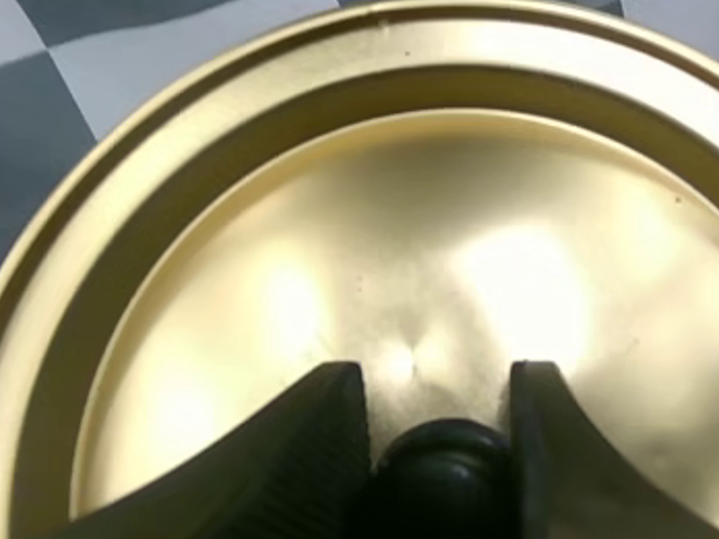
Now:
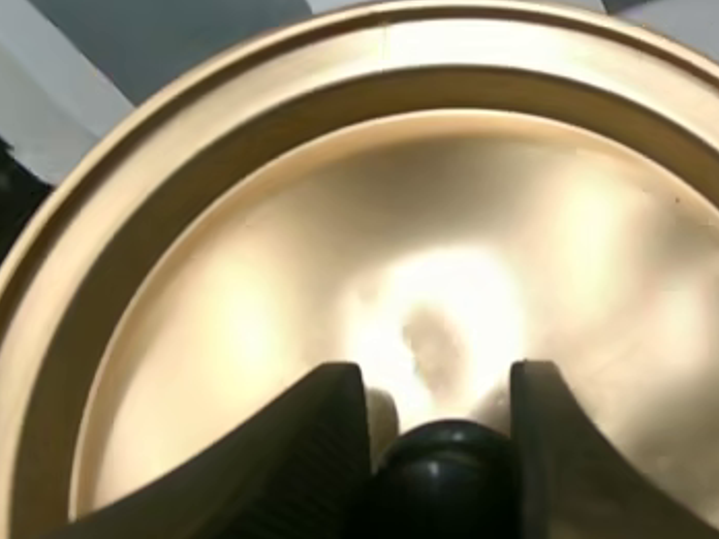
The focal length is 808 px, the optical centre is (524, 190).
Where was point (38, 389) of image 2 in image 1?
moved
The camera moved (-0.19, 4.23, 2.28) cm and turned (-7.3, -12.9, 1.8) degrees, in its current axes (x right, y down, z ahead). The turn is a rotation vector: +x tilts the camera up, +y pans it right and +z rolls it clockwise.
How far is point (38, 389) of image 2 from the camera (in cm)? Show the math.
In image 1: it moved, so can't triangulate
Depth ≈ 14.1 cm
